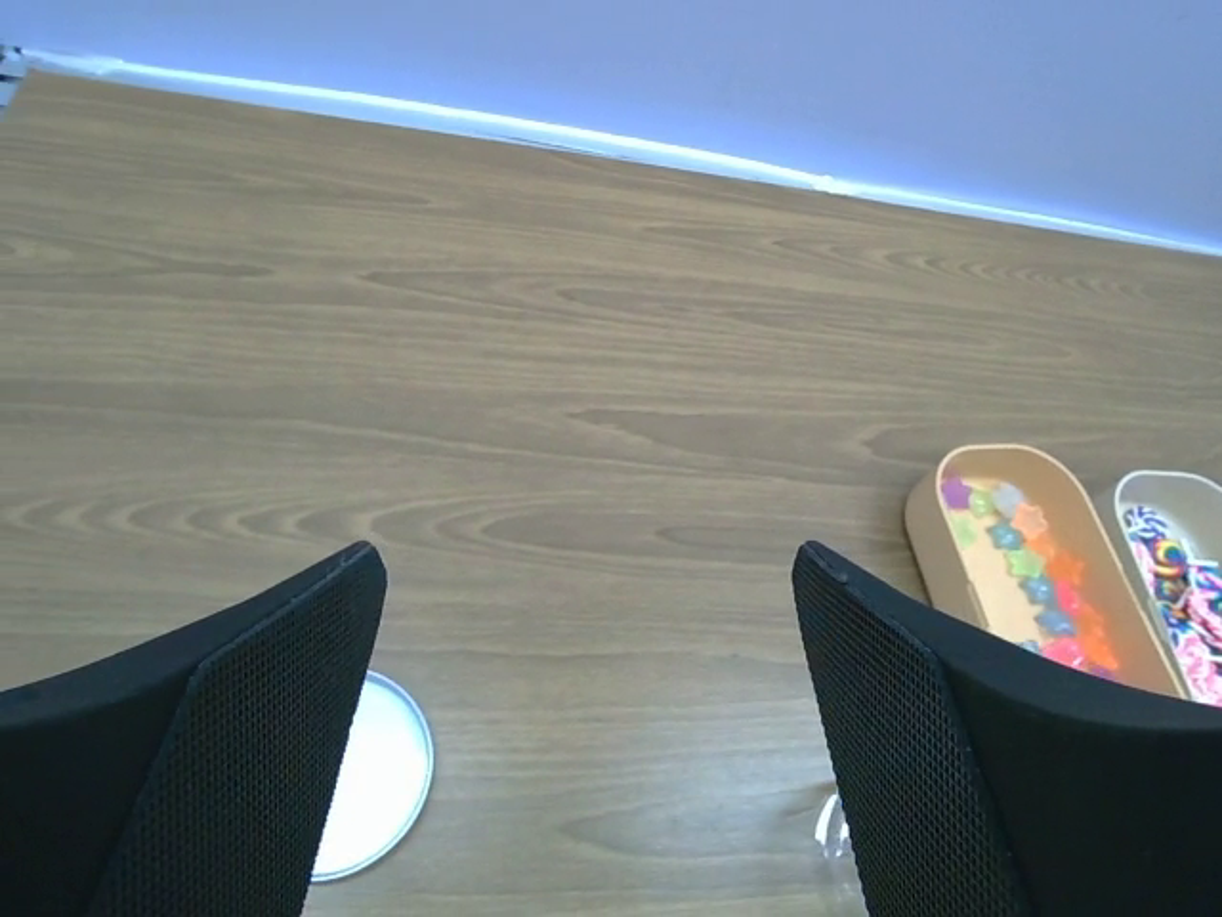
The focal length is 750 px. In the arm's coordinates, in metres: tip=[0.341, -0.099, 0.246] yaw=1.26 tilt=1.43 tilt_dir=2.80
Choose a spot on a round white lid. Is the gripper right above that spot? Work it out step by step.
Round white lid: pixel (373, 774)
Spot straight below the gripper: (496, 767)
Error right in the image ≈ -0.053 m
Error up in the image ≈ -0.006 m
Image right, in the arm's axes = (cos(yaw), sin(yaw)) = (cos(1.26), sin(1.26)) = (0.306, 0.952)
Image up, in the arm's axes = (-sin(yaw), cos(yaw)) = (-0.952, 0.306)
Move = error right × image right + error up × image up = -0.053 × (0.306, 0.952) + (-0.006) × (-0.952, 0.306) = (-0.011, -0.052) m
Goal = tip + move = (0.341, -0.099) + (-0.011, -0.052) = (0.330, -0.151) m
Length of the move = √((-0.011)² + (-0.052)²) = 0.053 m
Lined up (within 0.02 m)? 0.053 ≥ 0.02, so no
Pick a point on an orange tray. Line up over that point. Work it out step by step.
Orange tray: pixel (1022, 562)
Spot straight below the gripper: (496, 767)
Error right in the image ≈ 0.303 m
Error up in the image ≈ 0.123 m
Image right, in the arm's axes = (cos(yaw), sin(yaw)) = (cos(1.26), sin(1.26)) = (0.306, 0.952)
Image up, in the arm's axes = (-sin(yaw), cos(yaw)) = (-0.952, 0.306)
Move = error right × image right + error up × image up = 0.303 × (0.306, 0.952) + 0.123 × (-0.952, 0.306) = (-0.024, 0.326) m
Goal = tip + move = (0.341, -0.099) + (-0.024, 0.326) = (0.317, 0.227) m
Length of the move = √((-0.024)² + 0.326²) = 0.327 m
Lined up before moving (within 0.02 m)? 0.327 ≥ 0.02, so no
